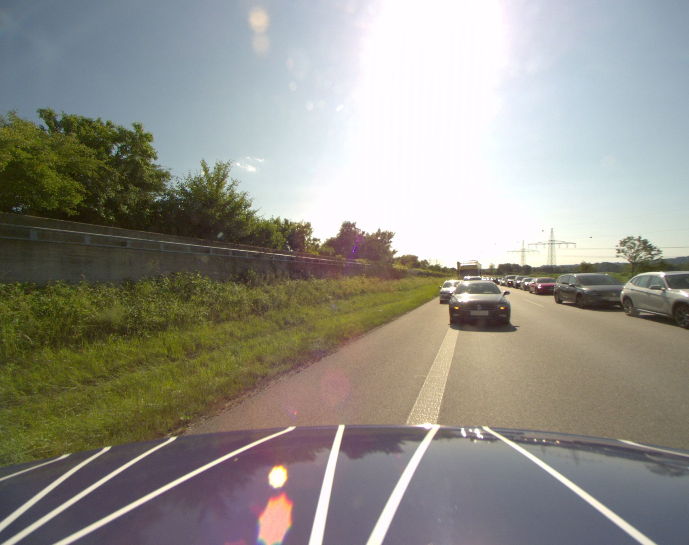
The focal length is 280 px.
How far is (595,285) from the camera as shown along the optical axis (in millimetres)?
13986

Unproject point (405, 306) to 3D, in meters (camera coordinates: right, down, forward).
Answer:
(3.58, 2.00, 16.46)

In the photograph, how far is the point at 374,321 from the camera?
1114 cm

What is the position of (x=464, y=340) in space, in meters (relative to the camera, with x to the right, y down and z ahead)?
(3.20, 1.83, 7.47)

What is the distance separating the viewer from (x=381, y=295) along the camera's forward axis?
2097 centimetres

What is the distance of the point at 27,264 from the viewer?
553 centimetres

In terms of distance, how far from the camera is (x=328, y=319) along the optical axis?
11381 mm

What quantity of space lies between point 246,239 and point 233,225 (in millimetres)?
1003

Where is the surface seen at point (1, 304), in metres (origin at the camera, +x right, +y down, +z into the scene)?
(-6.10, 0.57, 4.90)

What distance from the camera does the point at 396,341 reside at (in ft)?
25.2

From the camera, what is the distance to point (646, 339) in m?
7.12

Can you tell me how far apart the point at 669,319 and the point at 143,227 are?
16.5 m

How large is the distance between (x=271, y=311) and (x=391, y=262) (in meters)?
28.4

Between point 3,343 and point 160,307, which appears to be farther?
point 160,307

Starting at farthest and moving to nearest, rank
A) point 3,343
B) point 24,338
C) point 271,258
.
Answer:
point 271,258 → point 24,338 → point 3,343

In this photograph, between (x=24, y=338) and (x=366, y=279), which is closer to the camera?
(x=24, y=338)

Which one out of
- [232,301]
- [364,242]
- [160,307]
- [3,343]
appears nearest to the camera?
[3,343]

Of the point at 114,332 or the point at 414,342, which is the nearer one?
the point at 114,332

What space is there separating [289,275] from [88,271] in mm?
7934

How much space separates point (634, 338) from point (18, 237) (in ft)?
46.5

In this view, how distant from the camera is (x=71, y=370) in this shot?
4458 mm

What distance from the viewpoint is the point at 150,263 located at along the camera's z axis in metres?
7.75

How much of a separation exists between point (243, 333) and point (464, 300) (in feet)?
23.2
